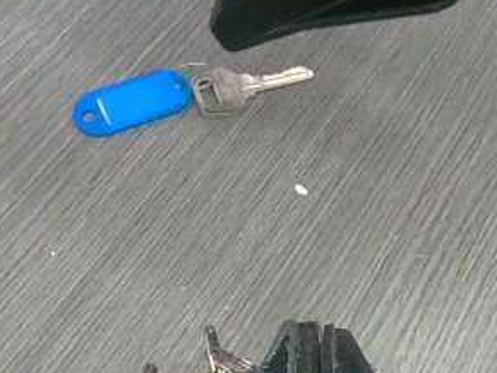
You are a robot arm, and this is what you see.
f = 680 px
To place a cup beside the blue-tagged key seen at (139, 101) on the side away from the pale-headed key seen at (220, 89), should it go left or right of the blue-tagged key seen at (139, 101) in the image?
=> Left
If the pale-headed key seen at (220, 89) tows the blue-tagged key seen at (139, 101) behind it, which way is the pair heading in the image, right or left?
=> Right
